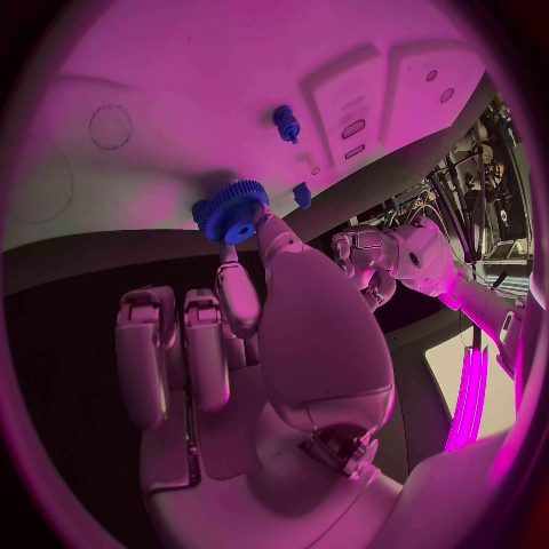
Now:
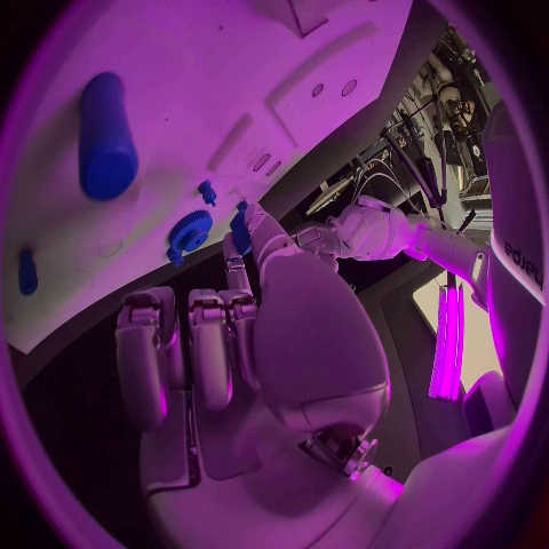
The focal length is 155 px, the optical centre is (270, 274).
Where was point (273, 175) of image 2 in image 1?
[349, 163]
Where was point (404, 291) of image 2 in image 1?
[416, 347]
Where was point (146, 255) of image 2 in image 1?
[164, 193]
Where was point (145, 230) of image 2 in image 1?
[177, 133]
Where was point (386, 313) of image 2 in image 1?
[393, 367]
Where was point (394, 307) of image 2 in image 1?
[402, 362]
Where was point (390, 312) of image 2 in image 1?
[398, 367]
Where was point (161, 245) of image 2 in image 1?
[190, 187]
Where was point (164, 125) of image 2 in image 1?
out of view
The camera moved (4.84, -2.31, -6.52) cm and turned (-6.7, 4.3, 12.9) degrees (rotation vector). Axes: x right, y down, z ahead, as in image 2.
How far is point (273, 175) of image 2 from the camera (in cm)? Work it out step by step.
Match in image 1: (349, 163)
Lens distortion: too large to triangulate
Estimated depth ≈ 21.3 cm
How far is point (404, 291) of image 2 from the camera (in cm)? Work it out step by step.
Match in image 1: (416, 347)
Lens distortion: too large to triangulate
Estimated depth ≈ 200.1 cm
